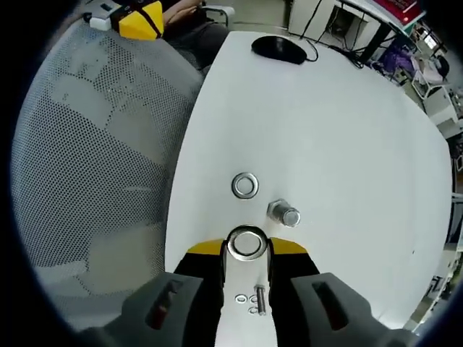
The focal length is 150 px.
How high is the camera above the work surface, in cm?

It's 20.9 cm up.

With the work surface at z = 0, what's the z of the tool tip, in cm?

The tips are 7.4 cm up.

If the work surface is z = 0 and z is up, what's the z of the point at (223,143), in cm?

It's 0.0 cm up.

